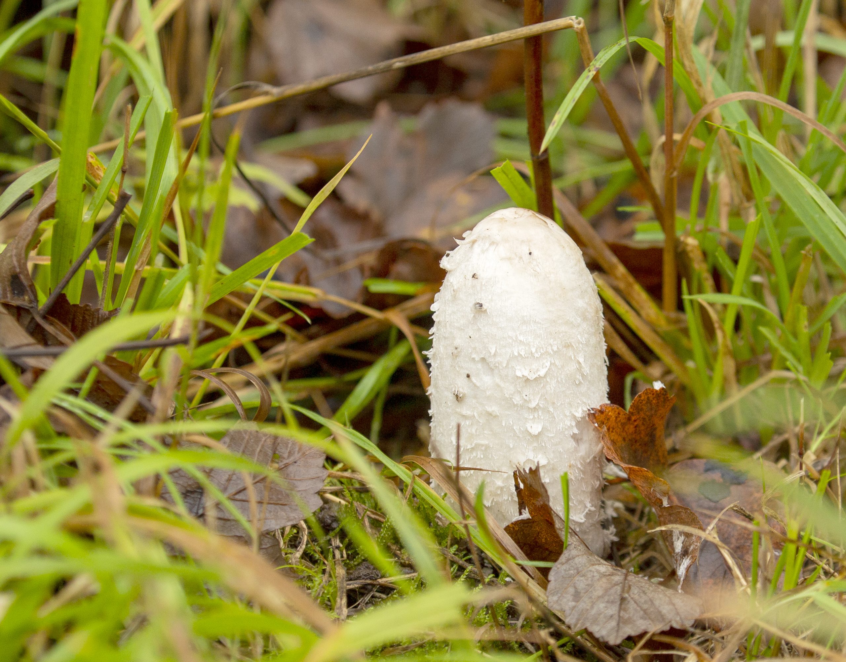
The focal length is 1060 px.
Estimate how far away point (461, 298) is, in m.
0.300
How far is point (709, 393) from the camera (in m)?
0.357
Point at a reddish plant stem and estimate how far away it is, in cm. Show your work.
Location: (618, 120)
Endpoints: (576, 19), (661, 217)
Size in pixels = sqrt((661 - 576)^2 + (217 - 19)^2) = 215 px
Physical size: about 6.9 cm
Depth = focal length * physical size / size in pixels = 1060 * 6.9 / 215 = 34.0 cm
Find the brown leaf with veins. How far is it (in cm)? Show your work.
Location: (647, 460)
Endpoints: (615, 405), (683, 581)
Size in pixels = sqrt((683 - 615)^2 + (581 - 405)^2) = 189 px
Physical size: about 5.4 cm
Depth = focal length * physical size / size in pixels = 1060 * 5.4 / 189 = 30.3 cm
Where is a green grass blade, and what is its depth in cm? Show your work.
Location: (150, 204)
Endpoints: (118, 307), (173, 111)
Size in pixels = sqrt((173 - 118)^2 + (307 - 111)^2) = 204 px
Physical size: about 5.8 cm
Depth = focal length * physical size / size in pixels = 1060 * 5.8 / 204 = 30.1 cm
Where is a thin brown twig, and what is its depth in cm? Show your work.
Location: (368, 70)
Endpoints: (94, 148), (578, 20)
Size in pixels = sqrt((578 - 94)^2 + (148 - 20)^2) = 501 px
Physical size: about 15.8 cm
Depth = focal length * physical size / size in pixels = 1060 * 15.8 / 501 = 33.4 cm
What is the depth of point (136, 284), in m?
0.300
